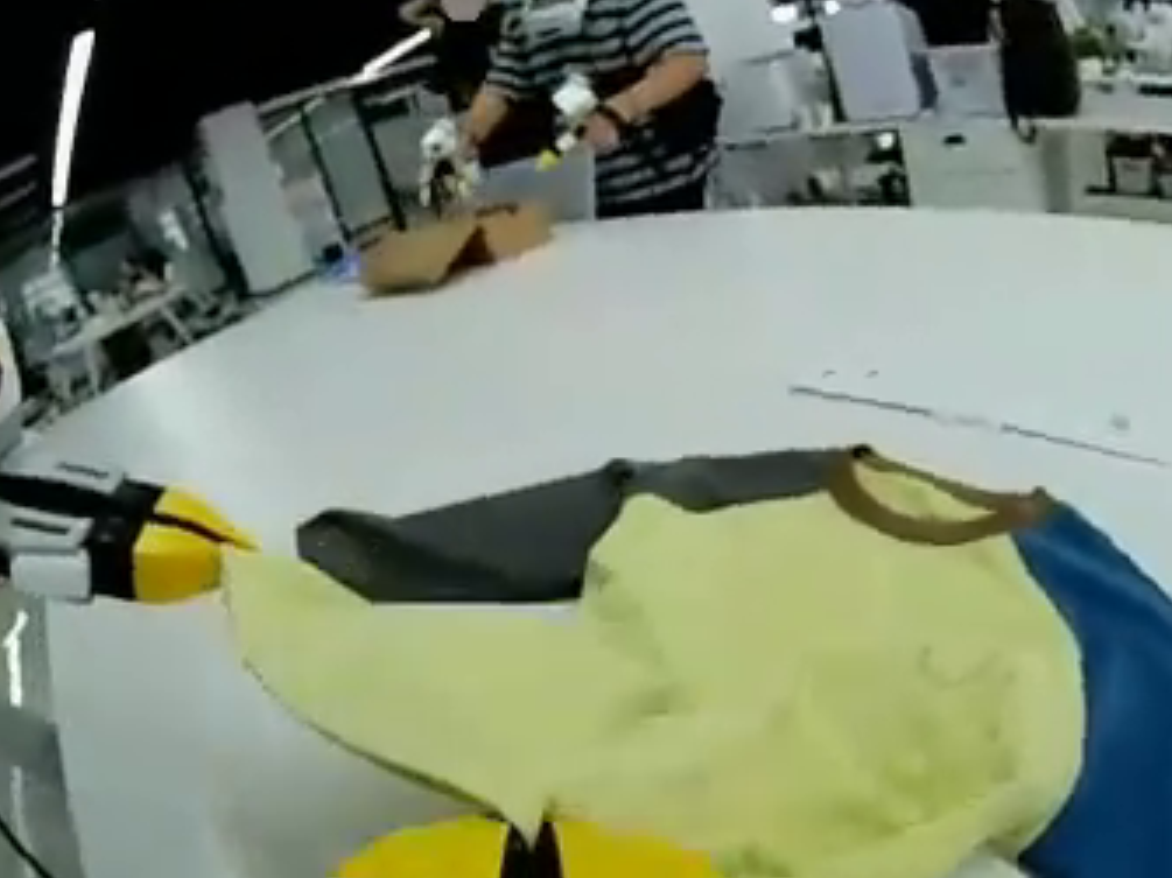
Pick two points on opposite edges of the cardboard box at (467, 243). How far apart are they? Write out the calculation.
Actual span ~ 39.7 cm
Endpoints: (361, 276), (552, 218)
Span in the image = sqrt((552 - 361)**2 + (276 - 218)**2) = 200 px
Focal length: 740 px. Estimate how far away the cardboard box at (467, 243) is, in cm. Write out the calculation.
Distance from the camera = focal length * actual span / span in the image = 740 * 39.7 / 200 = 146.9 cm
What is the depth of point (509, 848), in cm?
9.7
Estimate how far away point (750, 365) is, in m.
0.601
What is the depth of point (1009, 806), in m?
0.185
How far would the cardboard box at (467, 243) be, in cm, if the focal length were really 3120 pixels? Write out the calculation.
Distance from the camera = focal length * actual span / span in the image = 3120 * 39.7 / 200 = 619.3 cm
